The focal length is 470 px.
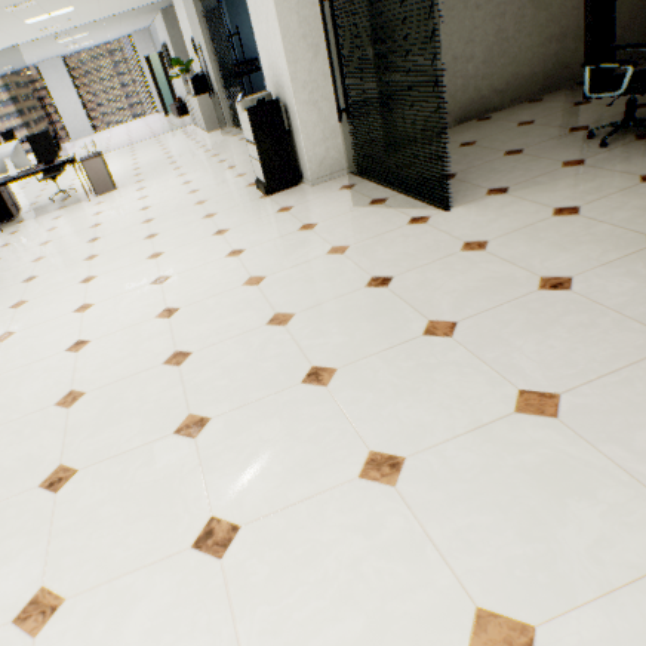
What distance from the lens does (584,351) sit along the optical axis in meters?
2.43

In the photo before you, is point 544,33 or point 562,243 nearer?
point 562,243

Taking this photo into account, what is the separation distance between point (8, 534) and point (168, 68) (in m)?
20.1

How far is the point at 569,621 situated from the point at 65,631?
1.71 m

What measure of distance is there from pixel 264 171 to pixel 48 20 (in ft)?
25.7

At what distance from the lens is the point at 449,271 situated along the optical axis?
132 inches

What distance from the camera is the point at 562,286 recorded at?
294cm

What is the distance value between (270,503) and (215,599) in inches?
17.3

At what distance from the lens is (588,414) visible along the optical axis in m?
2.09

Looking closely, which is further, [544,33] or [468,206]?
[544,33]

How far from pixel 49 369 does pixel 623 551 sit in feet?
11.4

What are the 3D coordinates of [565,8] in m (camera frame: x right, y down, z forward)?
(2.92, -3.85, 6.54)

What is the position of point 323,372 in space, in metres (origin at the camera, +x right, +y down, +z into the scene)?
(-0.01, 0.29, 2.66)

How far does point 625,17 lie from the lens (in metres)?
6.91

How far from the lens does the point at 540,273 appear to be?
3110mm

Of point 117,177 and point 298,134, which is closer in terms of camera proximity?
point 298,134

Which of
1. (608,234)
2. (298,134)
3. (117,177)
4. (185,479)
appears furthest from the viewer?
(117,177)

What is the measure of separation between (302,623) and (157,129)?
54.2ft

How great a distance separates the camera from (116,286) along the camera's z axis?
445 centimetres

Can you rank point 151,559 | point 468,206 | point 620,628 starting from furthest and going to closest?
point 468,206 > point 151,559 > point 620,628

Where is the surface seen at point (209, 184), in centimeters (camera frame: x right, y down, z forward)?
(-175, -207, 714)

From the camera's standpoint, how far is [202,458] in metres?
2.25

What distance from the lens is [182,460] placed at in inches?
89.2
